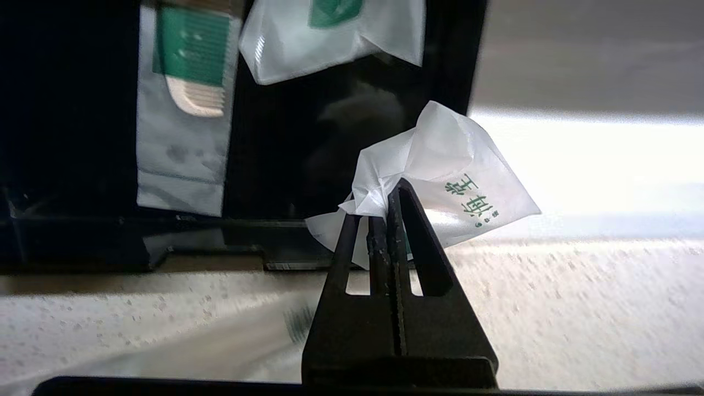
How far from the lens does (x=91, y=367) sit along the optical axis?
8.07 inches

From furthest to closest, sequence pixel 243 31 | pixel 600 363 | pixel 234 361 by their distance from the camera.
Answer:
1. pixel 600 363
2. pixel 234 361
3. pixel 243 31

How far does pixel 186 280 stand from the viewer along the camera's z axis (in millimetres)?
198

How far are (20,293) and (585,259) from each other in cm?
33.3

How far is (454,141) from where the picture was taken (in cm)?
12.5

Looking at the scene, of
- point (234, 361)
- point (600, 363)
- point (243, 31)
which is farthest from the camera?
point (600, 363)

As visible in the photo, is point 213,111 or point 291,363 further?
point 291,363

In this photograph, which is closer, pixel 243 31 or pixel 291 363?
pixel 243 31

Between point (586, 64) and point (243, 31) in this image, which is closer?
point (243, 31)

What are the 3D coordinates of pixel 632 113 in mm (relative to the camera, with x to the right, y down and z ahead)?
(277, -89, 347)

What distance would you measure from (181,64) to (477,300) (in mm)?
217

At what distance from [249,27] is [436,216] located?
0.105 meters

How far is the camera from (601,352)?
263 mm

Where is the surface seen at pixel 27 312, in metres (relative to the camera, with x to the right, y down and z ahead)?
(-0.174, 0.058, 0.189)

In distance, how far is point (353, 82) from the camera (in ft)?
0.559

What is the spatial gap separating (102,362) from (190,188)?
124mm

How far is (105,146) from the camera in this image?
16.4 cm

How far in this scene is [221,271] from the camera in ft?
0.658

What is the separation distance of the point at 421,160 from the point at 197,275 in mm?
144

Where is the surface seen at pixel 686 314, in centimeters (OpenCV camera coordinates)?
(24.8, 8.2, 26.1)

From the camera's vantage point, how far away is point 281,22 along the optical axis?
0.453 ft

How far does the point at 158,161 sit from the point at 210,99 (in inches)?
1.55

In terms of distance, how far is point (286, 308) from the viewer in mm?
204
